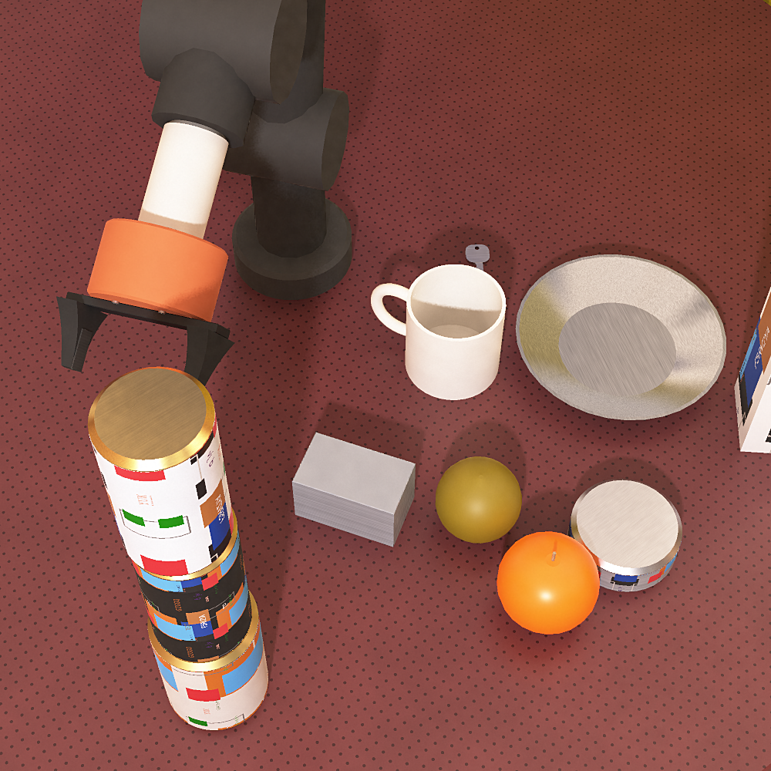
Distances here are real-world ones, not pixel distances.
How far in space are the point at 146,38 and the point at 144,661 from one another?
1.468 ft

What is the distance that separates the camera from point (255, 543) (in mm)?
1065

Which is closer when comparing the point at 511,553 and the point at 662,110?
the point at 511,553

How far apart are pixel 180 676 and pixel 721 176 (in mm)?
721

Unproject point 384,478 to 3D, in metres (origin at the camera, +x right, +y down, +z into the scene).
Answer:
(-0.001, 0.071, 1.040)

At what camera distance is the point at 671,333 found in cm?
118.3

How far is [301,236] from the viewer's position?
1172 mm

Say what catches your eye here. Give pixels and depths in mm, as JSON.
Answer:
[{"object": "key", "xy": [477, 255], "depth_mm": 1236}, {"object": "mug", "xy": [452, 315], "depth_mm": 1177}]

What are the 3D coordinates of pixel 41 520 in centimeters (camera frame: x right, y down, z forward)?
(-27.2, 10.6, 107.7)

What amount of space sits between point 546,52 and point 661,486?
1.727ft

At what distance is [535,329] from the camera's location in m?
1.171

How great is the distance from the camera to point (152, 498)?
28.07 inches

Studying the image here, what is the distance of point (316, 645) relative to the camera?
3.329ft

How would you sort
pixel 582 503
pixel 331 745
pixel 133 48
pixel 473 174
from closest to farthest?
1. pixel 331 745
2. pixel 582 503
3. pixel 473 174
4. pixel 133 48

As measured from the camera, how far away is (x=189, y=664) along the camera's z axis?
2.915 ft

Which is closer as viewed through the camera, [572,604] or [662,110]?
[572,604]

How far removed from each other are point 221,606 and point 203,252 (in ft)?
0.722

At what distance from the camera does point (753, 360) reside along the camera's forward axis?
1089 mm
